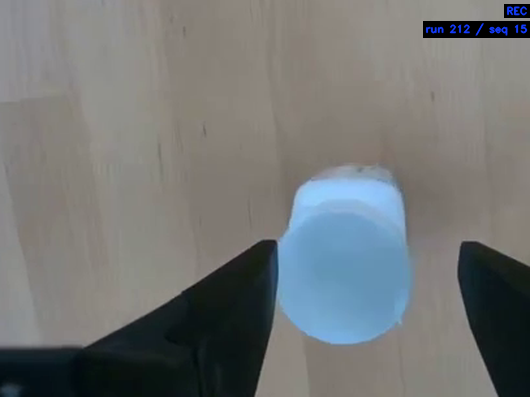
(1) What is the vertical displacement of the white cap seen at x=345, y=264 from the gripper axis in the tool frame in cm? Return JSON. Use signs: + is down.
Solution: {"down_cm": 0.4}
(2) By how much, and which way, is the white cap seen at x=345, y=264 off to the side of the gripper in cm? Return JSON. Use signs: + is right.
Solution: {"right_cm": -0.6}
